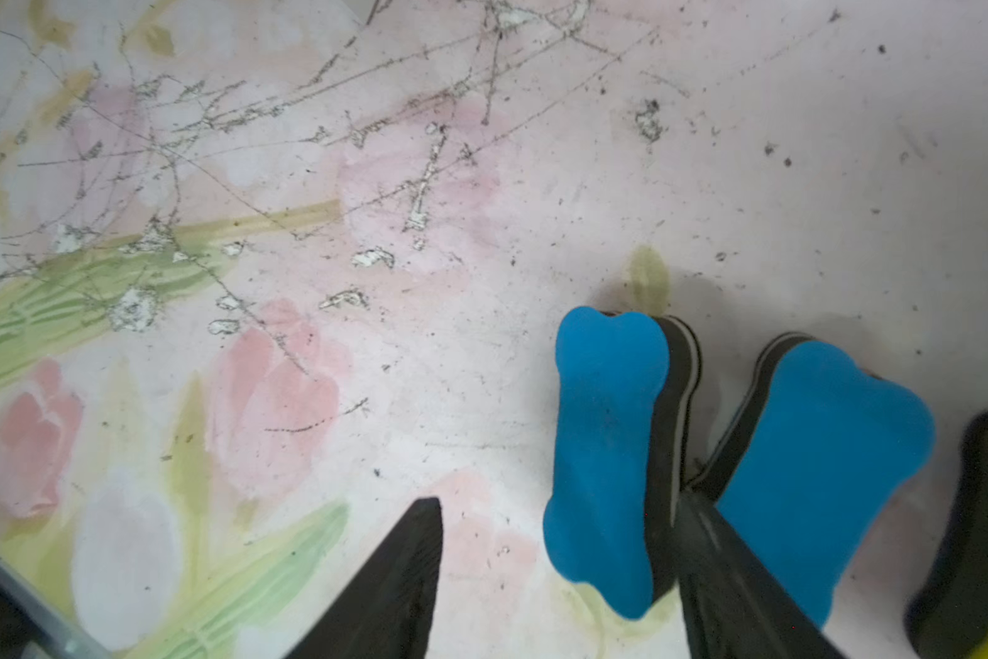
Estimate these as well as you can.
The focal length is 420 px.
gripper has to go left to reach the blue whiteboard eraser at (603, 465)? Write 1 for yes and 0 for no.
0
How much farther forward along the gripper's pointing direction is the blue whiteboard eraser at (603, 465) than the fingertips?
Roughly 1.8 centimeters.
